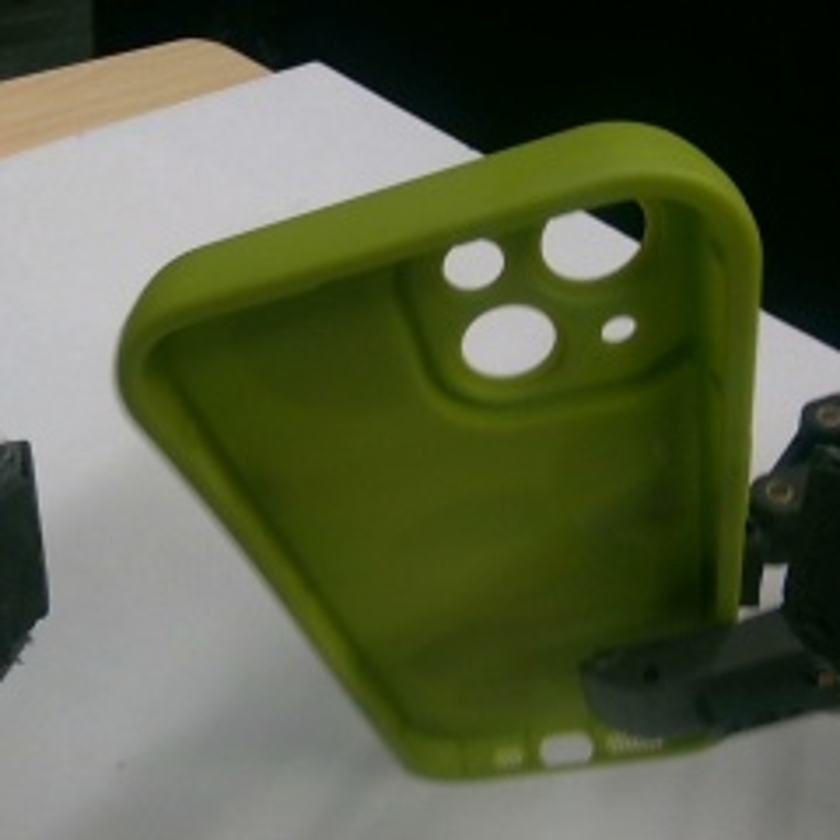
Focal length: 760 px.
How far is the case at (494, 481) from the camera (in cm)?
10.9
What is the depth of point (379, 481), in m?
0.112
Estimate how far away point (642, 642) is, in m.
0.131
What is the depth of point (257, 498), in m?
0.114
